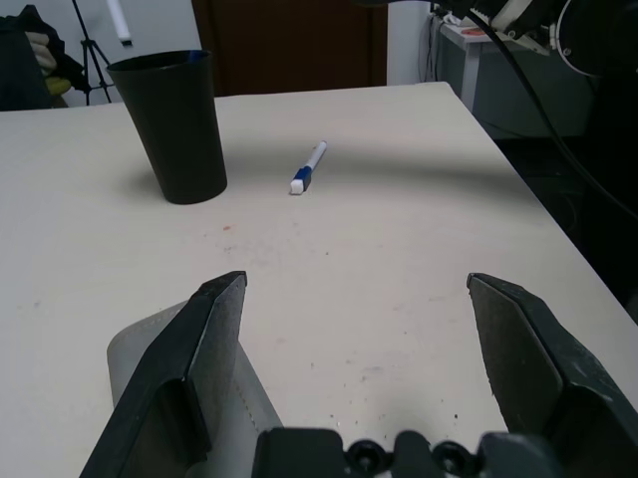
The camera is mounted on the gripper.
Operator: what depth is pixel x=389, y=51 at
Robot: roughly 1892 mm
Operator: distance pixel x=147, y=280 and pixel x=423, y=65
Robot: roughly 1963 mm
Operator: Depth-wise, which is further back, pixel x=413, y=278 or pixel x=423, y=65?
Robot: pixel x=423, y=65
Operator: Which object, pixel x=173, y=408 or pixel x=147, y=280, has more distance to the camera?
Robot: pixel x=147, y=280
